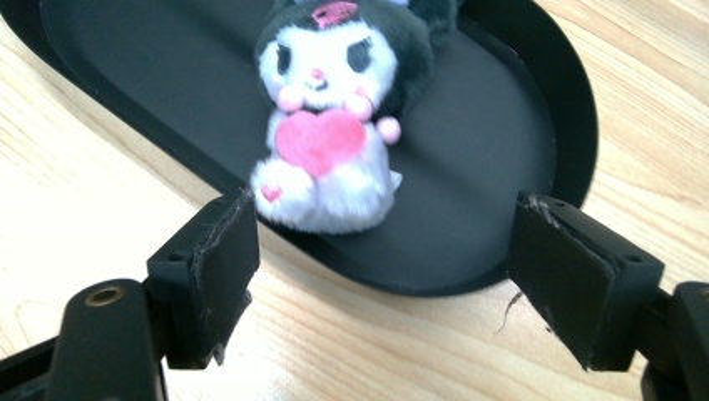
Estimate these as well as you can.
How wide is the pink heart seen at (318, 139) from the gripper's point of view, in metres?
0.021 m.

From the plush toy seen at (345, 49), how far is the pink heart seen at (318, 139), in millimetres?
36 mm.

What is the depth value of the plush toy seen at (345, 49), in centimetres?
13.3 cm.

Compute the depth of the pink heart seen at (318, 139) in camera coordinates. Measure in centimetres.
12.6 cm.

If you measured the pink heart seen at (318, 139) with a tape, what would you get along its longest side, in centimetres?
3.1 cm.

